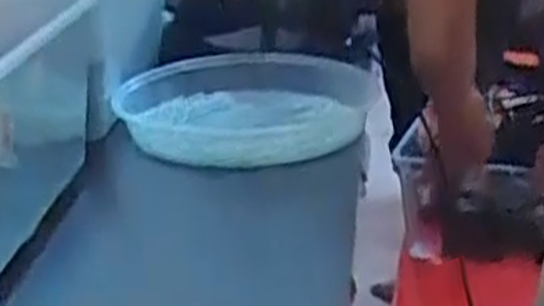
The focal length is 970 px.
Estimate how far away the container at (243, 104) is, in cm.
88.3
